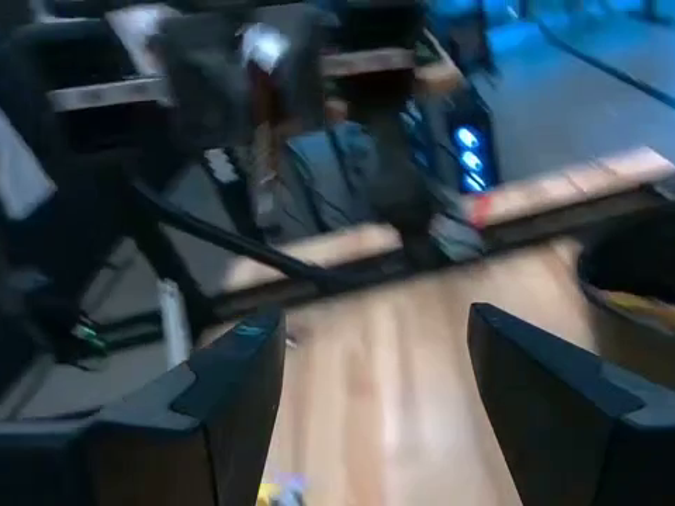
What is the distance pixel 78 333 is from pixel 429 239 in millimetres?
589

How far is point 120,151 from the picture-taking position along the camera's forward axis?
22.6 cm

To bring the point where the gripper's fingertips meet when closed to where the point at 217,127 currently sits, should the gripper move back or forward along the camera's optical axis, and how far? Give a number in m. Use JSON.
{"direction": "forward", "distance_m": 0.080}

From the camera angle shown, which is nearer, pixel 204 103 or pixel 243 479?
pixel 243 479

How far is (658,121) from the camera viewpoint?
8.010ft

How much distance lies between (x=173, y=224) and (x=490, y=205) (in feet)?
1.64

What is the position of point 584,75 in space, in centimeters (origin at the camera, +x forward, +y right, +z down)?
(332.0, 182.8, -131.5)

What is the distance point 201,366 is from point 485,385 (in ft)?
0.19

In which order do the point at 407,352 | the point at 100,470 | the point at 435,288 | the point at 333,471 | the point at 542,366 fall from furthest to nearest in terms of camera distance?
the point at 435,288 > the point at 407,352 > the point at 333,471 > the point at 542,366 > the point at 100,470

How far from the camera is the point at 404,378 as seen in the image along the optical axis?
532 millimetres

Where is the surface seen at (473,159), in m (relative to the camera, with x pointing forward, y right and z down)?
(2.309, 0.690, -0.475)

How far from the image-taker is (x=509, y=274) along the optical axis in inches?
24.22

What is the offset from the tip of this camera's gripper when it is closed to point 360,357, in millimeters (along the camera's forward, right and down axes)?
(473, 17, 115)

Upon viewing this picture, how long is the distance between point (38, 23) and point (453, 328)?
1.642 ft

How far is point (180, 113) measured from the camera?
0.20m

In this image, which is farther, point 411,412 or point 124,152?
point 411,412

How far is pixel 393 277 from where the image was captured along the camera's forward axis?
0.68 m

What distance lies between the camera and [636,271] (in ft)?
1.50

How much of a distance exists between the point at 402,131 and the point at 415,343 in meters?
0.26

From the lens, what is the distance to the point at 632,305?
43.0 centimetres

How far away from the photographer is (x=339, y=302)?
0.69m

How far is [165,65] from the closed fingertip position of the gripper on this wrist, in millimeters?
155

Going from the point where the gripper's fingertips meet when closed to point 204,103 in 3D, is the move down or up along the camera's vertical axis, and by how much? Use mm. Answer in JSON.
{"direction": "up", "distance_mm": 79}

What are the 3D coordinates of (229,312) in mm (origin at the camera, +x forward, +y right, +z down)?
(747, -174, 97)

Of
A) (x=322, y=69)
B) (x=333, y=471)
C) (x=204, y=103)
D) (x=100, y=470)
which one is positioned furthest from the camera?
(x=333, y=471)

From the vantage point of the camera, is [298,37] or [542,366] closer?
[542,366]

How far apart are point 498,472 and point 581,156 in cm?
241.6
